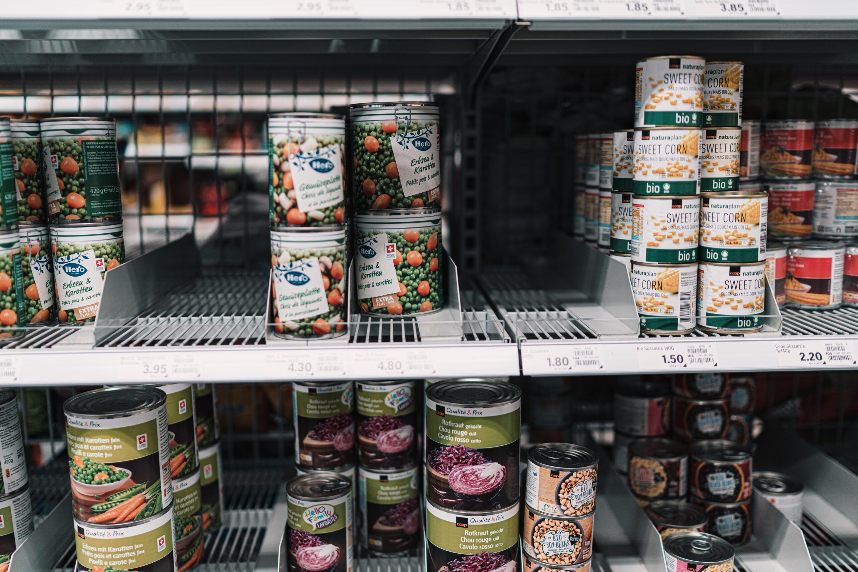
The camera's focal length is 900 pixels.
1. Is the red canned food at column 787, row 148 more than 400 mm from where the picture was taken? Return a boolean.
True
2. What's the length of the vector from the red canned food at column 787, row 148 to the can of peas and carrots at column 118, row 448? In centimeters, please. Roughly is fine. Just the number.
78
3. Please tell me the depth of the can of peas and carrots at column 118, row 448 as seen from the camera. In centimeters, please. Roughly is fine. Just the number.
85
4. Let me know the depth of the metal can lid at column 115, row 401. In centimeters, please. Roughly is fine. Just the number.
91
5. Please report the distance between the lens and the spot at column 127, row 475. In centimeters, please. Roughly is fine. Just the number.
86
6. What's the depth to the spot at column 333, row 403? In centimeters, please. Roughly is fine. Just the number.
97
